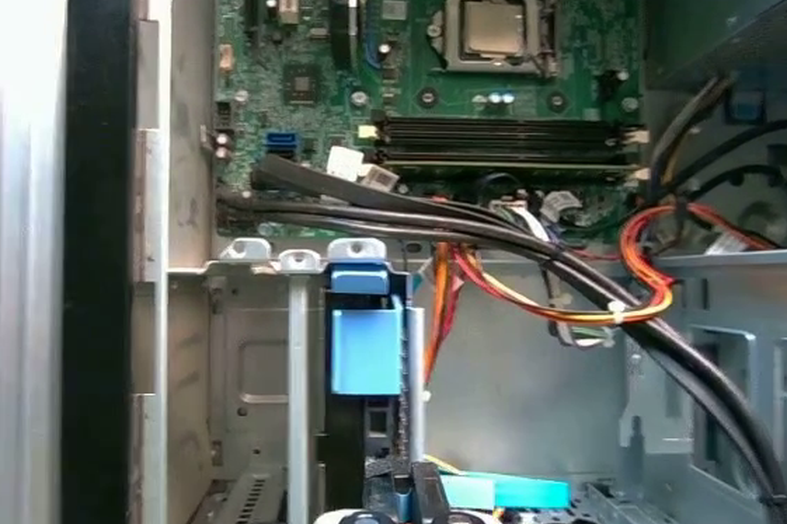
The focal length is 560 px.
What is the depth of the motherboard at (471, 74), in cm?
32.4
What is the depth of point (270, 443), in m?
0.32
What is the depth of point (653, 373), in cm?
27.4
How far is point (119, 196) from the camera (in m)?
0.15
